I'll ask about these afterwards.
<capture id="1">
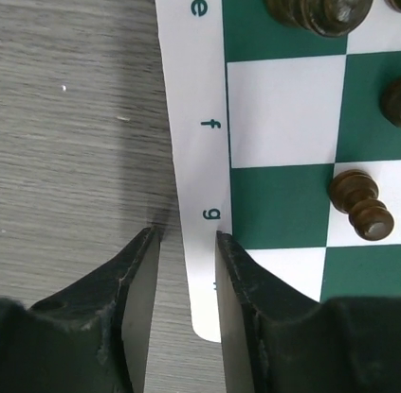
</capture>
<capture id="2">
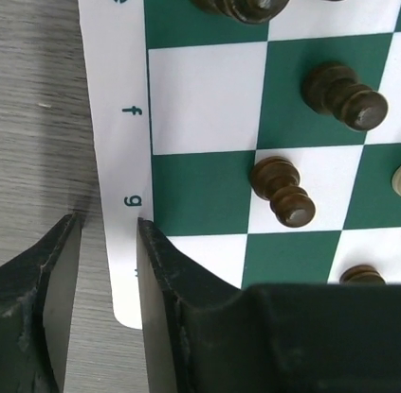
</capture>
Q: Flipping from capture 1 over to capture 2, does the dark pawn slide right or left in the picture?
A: left
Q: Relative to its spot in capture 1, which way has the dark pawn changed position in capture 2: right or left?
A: left
